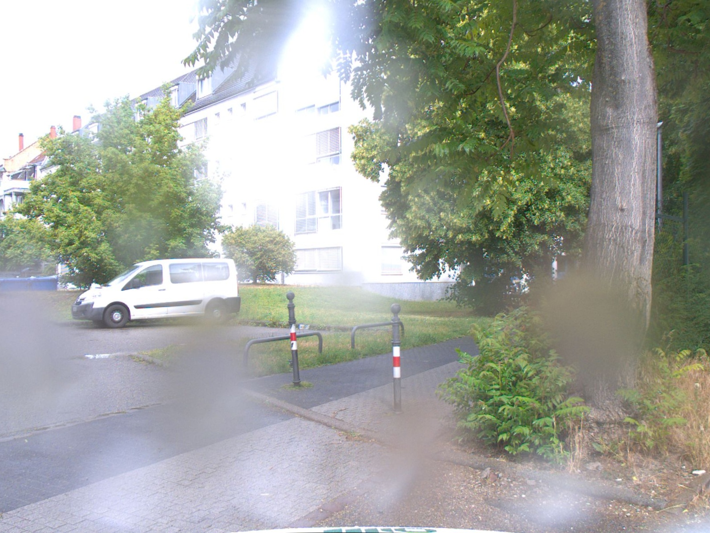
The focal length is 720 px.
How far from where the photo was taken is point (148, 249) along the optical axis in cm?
2813

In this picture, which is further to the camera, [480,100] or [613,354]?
[480,100]

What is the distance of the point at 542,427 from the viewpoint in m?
5.26

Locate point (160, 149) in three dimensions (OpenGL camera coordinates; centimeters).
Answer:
(-787, 453, -2884)

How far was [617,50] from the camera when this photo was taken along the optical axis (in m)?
5.29

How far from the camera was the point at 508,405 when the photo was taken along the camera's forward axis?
17.8 ft

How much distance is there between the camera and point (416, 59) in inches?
231

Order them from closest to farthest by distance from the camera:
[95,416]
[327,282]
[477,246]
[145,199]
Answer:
[95,416] → [477,246] → [145,199] → [327,282]

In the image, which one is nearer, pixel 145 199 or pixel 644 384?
pixel 644 384

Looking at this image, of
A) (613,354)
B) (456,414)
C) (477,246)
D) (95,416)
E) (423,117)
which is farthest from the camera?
(477,246)

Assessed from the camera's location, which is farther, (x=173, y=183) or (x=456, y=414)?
(x=173, y=183)

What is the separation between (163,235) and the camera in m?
29.1

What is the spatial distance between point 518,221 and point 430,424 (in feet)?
49.8

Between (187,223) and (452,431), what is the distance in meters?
23.8

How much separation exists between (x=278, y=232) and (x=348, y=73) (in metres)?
30.0

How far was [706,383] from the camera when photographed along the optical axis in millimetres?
5333

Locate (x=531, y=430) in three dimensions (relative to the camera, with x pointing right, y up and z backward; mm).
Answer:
(1244, -1094, -5068)

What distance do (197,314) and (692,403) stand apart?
1763cm

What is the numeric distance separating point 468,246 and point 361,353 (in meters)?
9.30

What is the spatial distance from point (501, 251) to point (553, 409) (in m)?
15.8

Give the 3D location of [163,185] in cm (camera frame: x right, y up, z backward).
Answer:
(-756, 304, -2816)

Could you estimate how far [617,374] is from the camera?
5300 mm

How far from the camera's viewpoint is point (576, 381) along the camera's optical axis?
5.14 m
